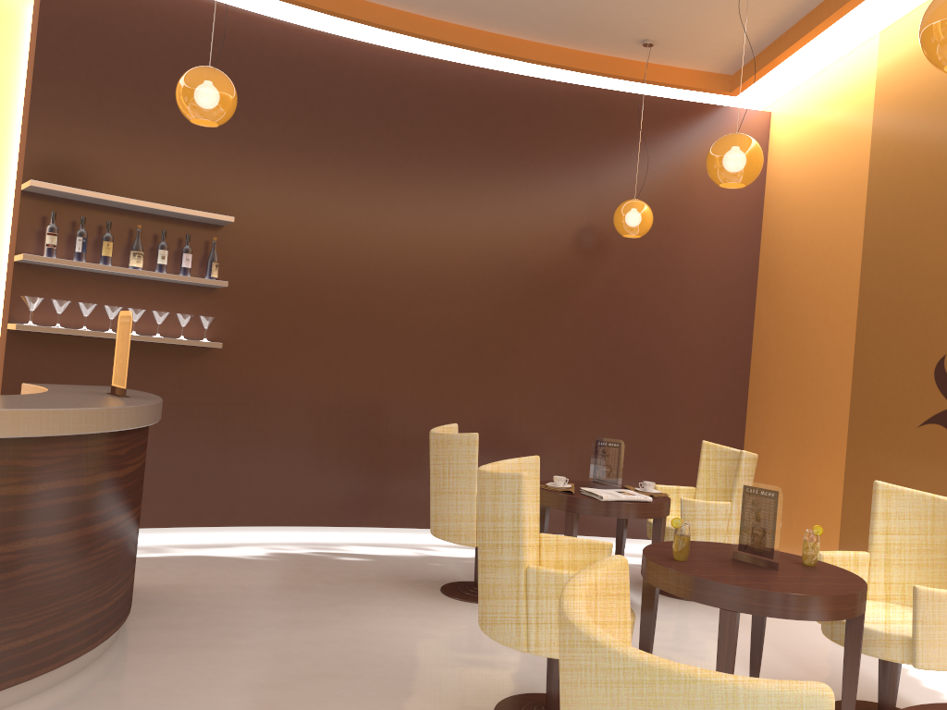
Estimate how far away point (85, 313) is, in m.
5.172
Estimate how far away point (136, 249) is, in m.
5.368
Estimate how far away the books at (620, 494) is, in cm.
500.5
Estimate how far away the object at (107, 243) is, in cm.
529.5
